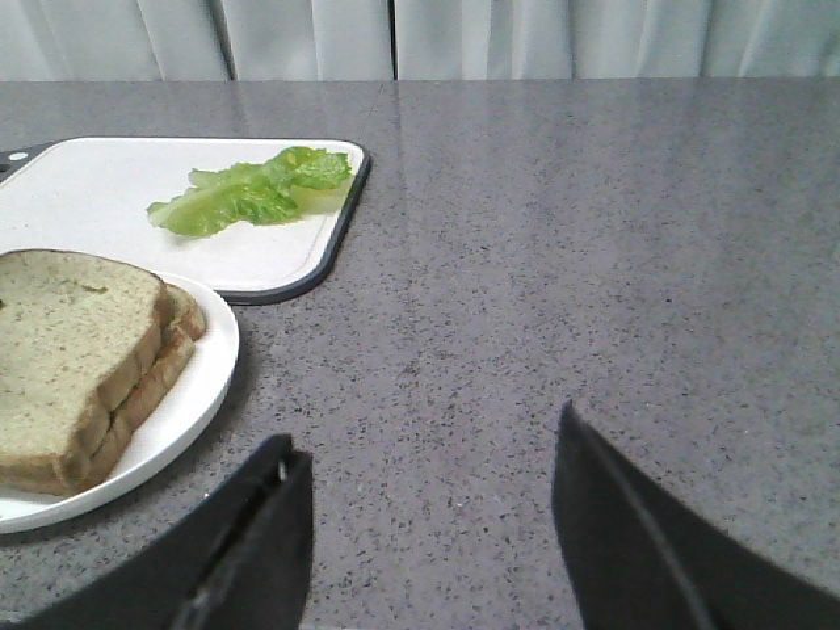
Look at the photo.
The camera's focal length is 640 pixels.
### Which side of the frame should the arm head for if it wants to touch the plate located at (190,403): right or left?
left

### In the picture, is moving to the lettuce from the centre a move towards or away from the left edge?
towards

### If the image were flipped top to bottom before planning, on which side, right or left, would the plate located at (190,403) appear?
left

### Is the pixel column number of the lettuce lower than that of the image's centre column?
yes

